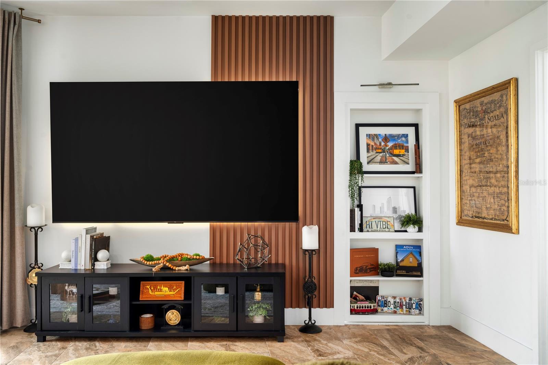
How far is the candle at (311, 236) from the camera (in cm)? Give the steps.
Edge pixels: (310, 225), (310, 250)
Physical span ≈ 21.7 cm
Span in pixels = 250 − 225 = 25 px
Focal length ≈ 440 px
Depth = focal length × physical span / span in pixels = 440 × 21.7 / 25 = 381.9 cm
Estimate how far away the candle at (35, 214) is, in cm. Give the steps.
Edge pixels: (35, 204), (35, 227)
Physical span ≈ 20.0 cm
Span in pixels = 227 − 204 = 23 px
Depth = focal length × physical span / span in pixels = 440 × 20.0 / 23 = 382.6 cm
